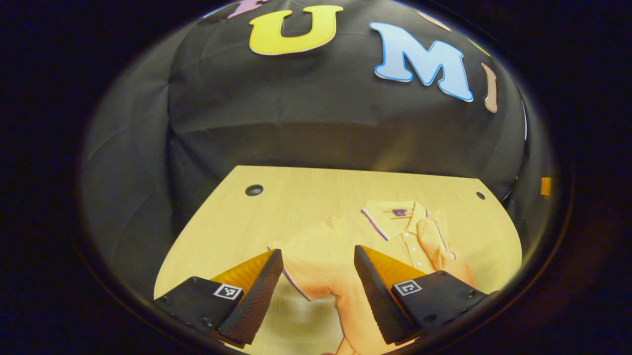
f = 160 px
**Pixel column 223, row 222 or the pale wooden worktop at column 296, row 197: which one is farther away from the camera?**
The pale wooden worktop at column 296, row 197 is the more distant one.

